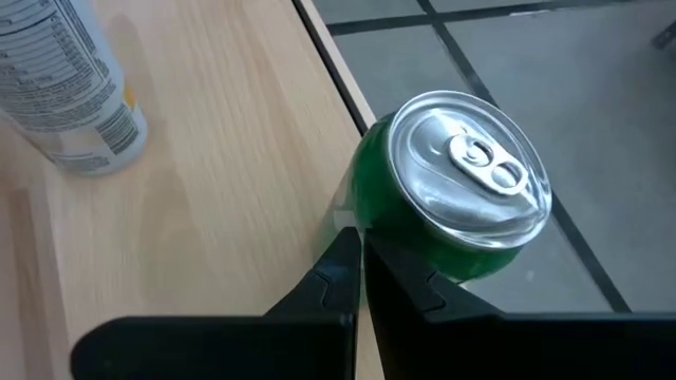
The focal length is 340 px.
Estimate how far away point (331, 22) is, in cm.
150.6
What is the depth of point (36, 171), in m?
0.239
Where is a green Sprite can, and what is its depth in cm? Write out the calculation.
Location: (445, 186)
Endpoints: (353, 158), (549, 211)
Size in the image = sqrt((549 - 353)**2 + (211 - 158)**2) = 203 px
True size ~ 6.6 cm
Distance = focal length * true size / size in the image = 340 * 6.6 / 203 = 11.1 cm
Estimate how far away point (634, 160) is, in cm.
151.4
